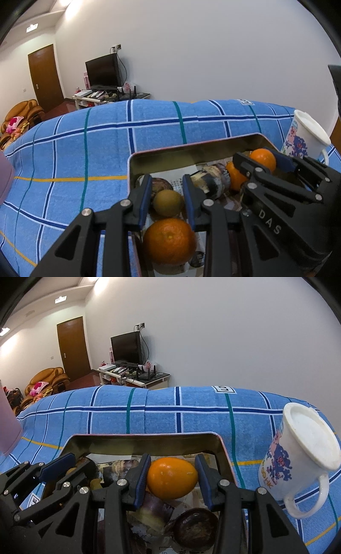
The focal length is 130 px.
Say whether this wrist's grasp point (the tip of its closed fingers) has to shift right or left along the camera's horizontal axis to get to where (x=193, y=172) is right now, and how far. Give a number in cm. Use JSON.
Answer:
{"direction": "right", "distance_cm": 3.7}

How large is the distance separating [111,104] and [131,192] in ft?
0.589

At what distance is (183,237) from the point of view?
8.4 cm

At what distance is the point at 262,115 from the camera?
0.210 metres

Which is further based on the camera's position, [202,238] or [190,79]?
[190,79]

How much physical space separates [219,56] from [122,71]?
1157mm

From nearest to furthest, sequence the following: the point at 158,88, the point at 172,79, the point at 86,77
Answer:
the point at 172,79, the point at 158,88, the point at 86,77

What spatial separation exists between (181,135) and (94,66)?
1.942 m

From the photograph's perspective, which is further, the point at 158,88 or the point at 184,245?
the point at 158,88

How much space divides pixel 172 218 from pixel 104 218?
63mm

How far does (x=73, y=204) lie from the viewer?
13.3cm

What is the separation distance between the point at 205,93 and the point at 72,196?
47.03 inches

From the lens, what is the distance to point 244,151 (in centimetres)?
19.0

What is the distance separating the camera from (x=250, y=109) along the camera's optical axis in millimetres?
213

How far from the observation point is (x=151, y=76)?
4.128 feet

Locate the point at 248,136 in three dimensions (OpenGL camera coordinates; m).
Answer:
(0.123, 0.013, -0.168)

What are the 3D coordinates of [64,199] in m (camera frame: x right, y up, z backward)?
(-0.151, -0.080, -0.135)

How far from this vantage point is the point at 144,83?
4.472 ft

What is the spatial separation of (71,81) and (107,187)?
139.70 inches

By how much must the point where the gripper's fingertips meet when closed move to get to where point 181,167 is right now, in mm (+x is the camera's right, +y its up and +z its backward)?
(21, 4, -50)

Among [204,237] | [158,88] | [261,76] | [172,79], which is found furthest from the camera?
[158,88]

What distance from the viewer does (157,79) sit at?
49.38 inches

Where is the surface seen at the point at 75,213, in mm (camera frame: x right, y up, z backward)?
(-120, -89, -123)

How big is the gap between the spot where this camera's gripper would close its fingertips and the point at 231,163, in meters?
0.080

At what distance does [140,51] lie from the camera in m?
1.121

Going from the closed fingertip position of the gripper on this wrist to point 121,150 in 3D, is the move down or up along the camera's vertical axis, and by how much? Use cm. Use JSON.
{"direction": "up", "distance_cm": 2.8}

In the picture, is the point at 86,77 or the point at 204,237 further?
the point at 86,77
